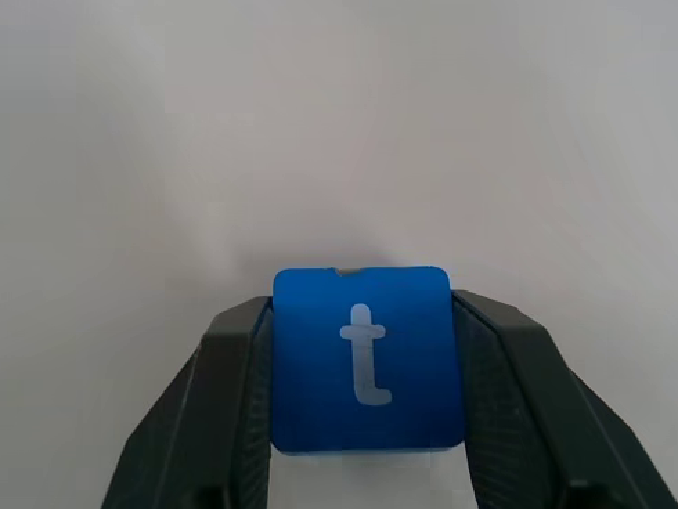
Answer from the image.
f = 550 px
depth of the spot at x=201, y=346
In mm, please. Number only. 74
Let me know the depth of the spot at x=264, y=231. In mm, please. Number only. 125
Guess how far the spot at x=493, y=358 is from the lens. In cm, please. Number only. 7.4
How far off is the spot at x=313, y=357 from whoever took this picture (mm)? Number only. 92
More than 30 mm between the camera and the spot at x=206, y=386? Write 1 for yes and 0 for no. 1
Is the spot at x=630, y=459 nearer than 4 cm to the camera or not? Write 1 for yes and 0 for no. 0
